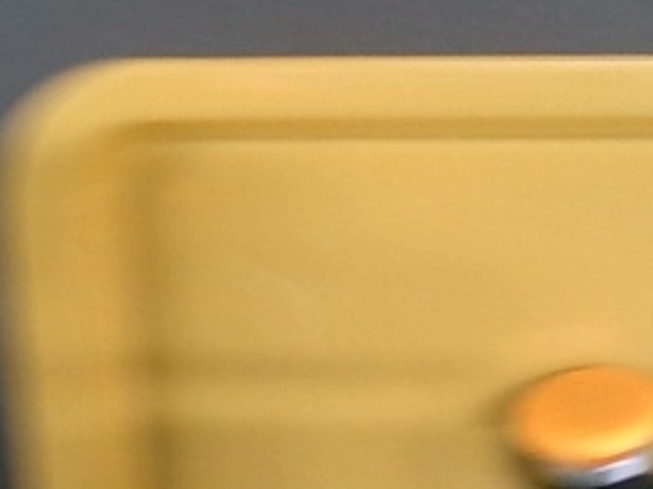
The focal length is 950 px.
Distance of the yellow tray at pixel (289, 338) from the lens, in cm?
26.9 centimeters
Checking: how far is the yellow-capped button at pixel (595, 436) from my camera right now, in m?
0.244 meters
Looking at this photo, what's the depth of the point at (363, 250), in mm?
262 millimeters
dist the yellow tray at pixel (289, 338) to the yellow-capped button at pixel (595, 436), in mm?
86 millimeters
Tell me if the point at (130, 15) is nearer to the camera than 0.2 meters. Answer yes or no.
no
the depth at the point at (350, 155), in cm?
25.5 centimeters
